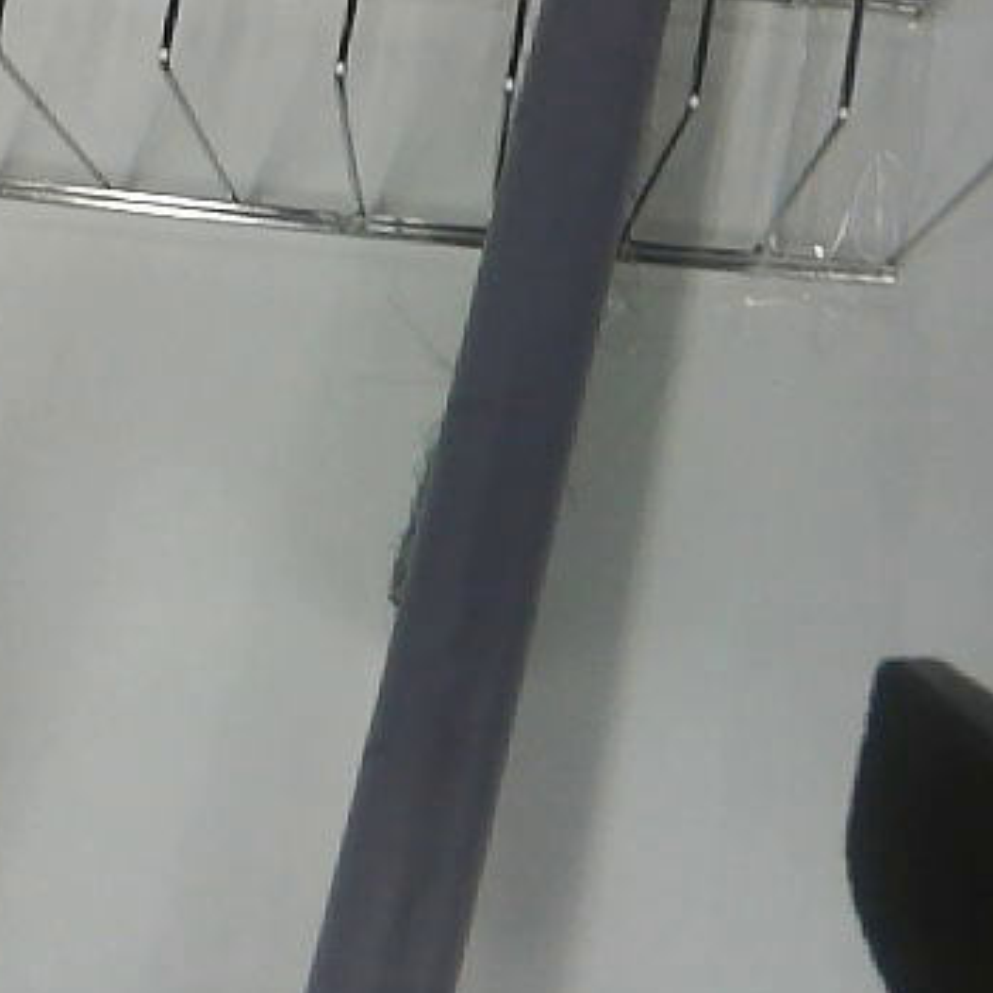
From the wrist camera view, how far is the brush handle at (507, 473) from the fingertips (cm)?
16.4

